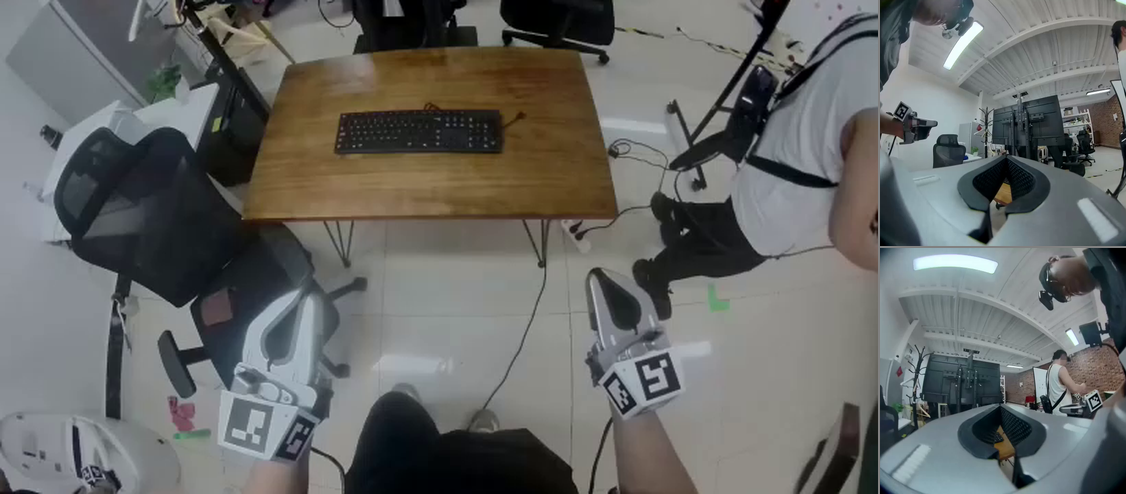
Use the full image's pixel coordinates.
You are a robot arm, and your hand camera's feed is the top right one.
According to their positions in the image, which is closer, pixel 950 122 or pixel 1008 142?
pixel 1008 142

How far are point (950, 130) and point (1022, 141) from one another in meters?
1.937

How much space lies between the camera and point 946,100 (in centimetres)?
190.3

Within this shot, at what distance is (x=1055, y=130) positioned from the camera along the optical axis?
2.605ft

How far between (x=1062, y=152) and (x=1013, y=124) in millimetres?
1302

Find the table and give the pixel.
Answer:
(1003, 193)

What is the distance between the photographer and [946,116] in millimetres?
1856

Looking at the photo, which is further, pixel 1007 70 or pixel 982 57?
pixel 1007 70

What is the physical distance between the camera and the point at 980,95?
278.2cm

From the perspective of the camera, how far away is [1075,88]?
6.937ft

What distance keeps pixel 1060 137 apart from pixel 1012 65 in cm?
201.5

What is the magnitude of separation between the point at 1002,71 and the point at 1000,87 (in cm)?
75.2

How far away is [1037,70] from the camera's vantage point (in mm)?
1797

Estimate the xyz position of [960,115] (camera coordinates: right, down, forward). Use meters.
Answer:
(-1.321, -0.227, 2.190)

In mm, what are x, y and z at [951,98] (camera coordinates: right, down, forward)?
(-1574, -717, 2015)

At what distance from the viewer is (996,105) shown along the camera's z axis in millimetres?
3279

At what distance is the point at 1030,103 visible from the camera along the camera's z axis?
1.066 metres

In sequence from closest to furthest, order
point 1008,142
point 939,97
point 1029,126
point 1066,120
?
point 1029,126, point 1008,142, point 939,97, point 1066,120
